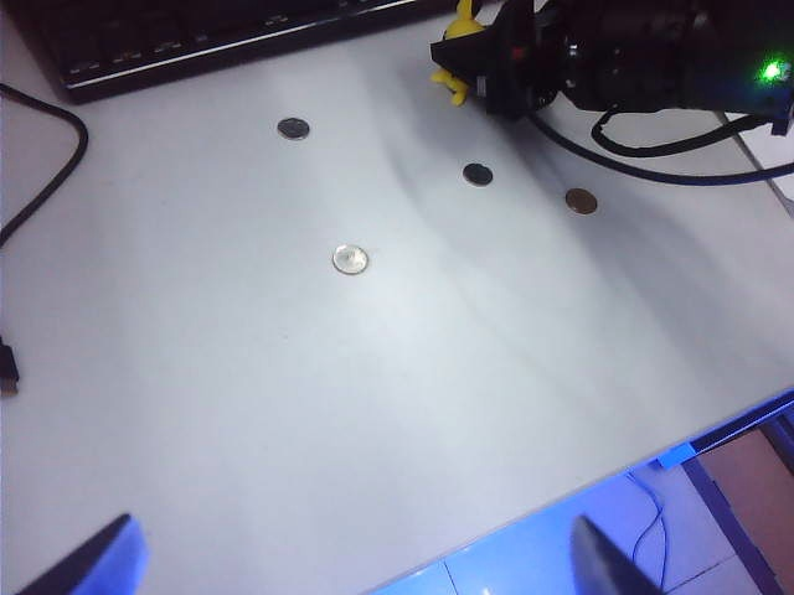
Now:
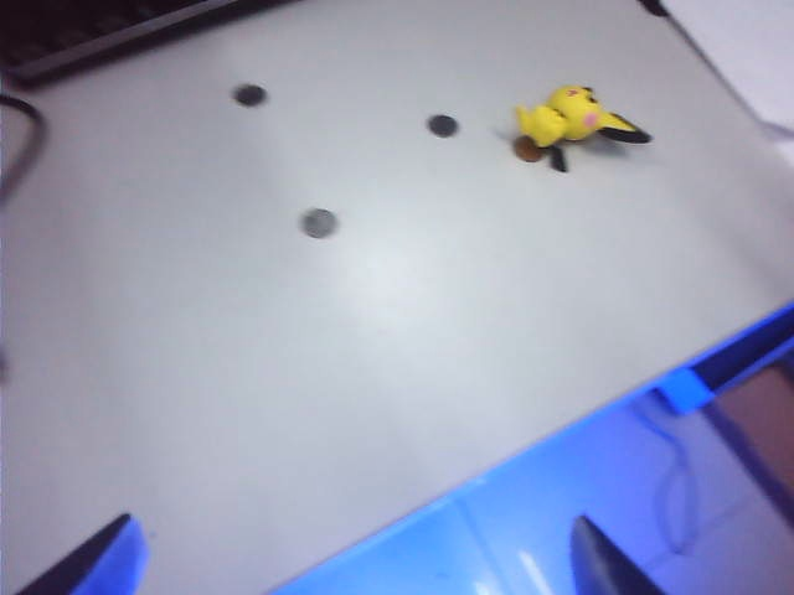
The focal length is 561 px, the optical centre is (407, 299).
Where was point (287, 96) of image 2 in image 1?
[330, 132]
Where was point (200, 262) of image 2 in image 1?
[236, 288]
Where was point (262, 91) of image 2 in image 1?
[307, 125]
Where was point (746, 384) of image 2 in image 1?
[727, 444]
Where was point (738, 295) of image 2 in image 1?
[747, 368]
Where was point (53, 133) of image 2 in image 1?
[101, 147]
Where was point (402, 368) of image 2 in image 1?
[425, 411]
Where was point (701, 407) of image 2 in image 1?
[682, 462]
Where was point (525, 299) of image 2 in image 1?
[546, 353]
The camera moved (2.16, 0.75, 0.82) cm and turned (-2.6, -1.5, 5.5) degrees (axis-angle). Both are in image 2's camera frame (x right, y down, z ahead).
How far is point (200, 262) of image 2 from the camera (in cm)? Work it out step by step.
Same point in image 1: (236, 288)
Lens distortion: small
With the camera's turn undone = (236, 288) rotated by (2.6, 1.5, -5.5) degrees = (250, 278)
Disparity in x = 250 - 200 = 50 px
Pixels from centre = 250 - 407 = -157 px
Depth = (focal length · move right - pixels from centre · move ahead) / disparity = (561 · 2.16 - (-157) · 0.82) / 50 = (1211.76 - (-128.74)) / 50 = 1340.5 / 50 = 26.8 cm
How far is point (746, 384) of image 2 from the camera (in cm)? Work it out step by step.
Same point in image 1: (727, 444)
Lens distortion: small
With the camera's turn undone = (727, 444) rotated by (2.6, 1.5, -5.5) degrees = (755, 387)
Disparity in x = 755 - 746 = 9 px, too small to triangulate
Depth by eye ≈ 110.8 cm
